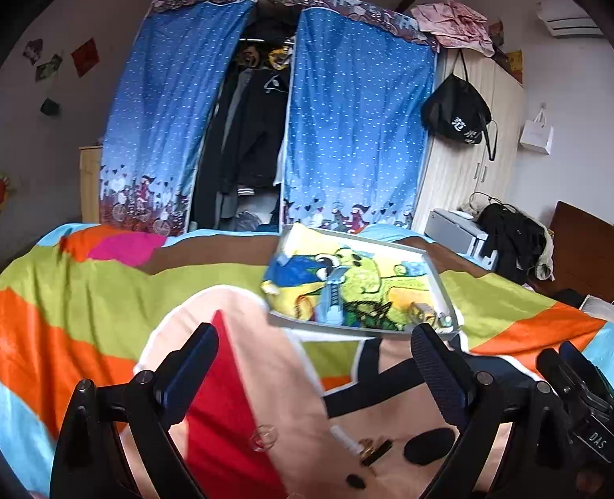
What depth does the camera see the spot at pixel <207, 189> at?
102.3 cm
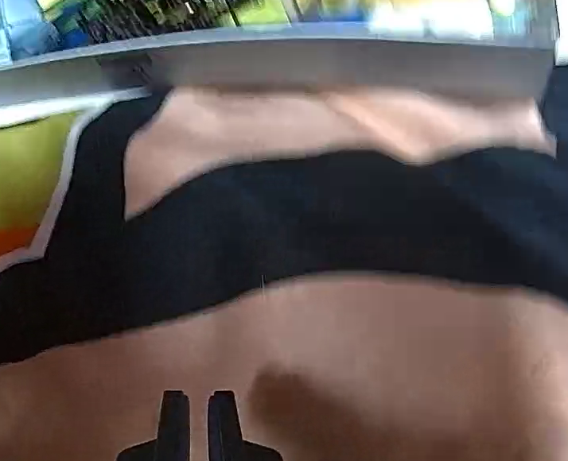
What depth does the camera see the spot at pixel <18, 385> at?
16.7 cm
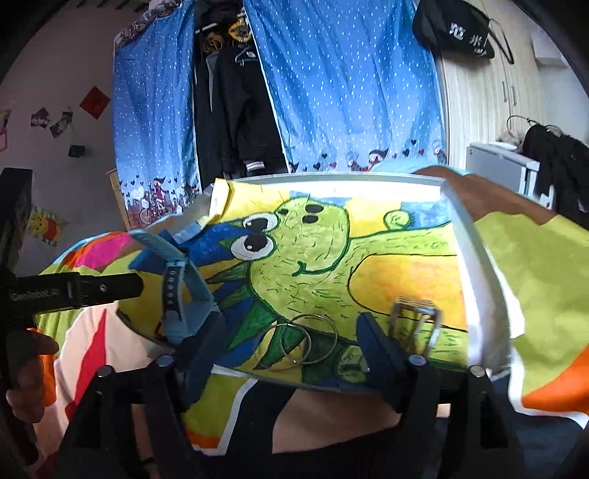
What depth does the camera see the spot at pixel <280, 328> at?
17.6 cm
